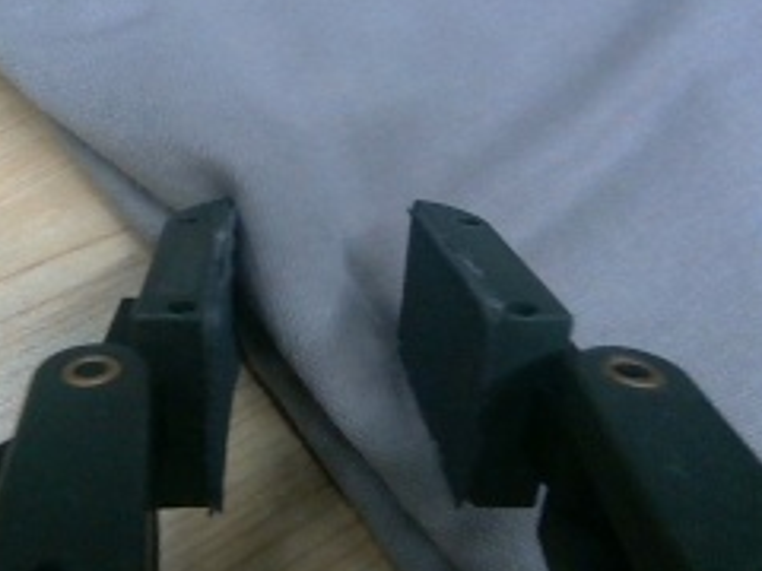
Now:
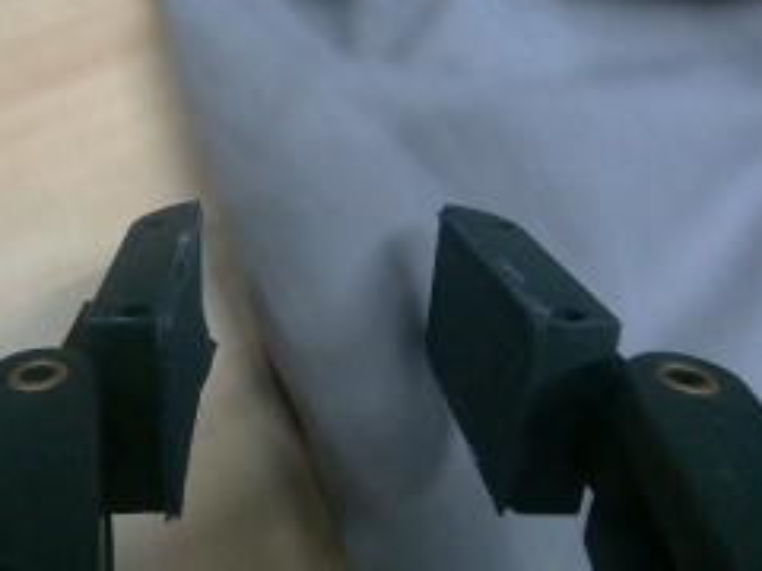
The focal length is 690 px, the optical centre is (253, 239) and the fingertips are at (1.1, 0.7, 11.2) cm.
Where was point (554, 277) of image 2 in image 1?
[512, 272]
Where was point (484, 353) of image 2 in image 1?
[450, 353]
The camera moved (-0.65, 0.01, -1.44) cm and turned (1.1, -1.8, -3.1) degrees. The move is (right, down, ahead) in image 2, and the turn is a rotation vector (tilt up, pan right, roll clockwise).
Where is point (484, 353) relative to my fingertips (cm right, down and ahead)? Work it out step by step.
In image 1: (450, 353)
Lens distortion: small
With the camera's turn undone = (450, 353) rotated by (-1.1, 1.8, 3.1) degrees = (467, 379)
Parallax in y = 379 − 353 = 26 px
Pixels from centre = 379 − 239 = 140 px
Depth = (focal length × move down − pixels from centre × move ahead) ÷ parallax = (690 × 0.01 − 140 × (-1.44)) ÷ 26 = (6.9 − (-201.6)) ÷ 26 = 208.5 ÷ 26 = 8.0 cm
Right of the camera = (x − centre x) × depth ÷ focal length = (484 − 253) × 8.0 ÷ 690 = 2.7 cm
Down from the camera = (y − centre y) × depth ÷ focal length = (353 − 239) × 8.0 ÷ 690 = 1.3 cm
Offset = (right, down, depth) − fingertips = (2.7, 1.3, 8.0) − (1.1, 0.7, 11.2) = (1.6, 0.6, -3.2) cm
Would the fingertips close on that exact spot? maybe
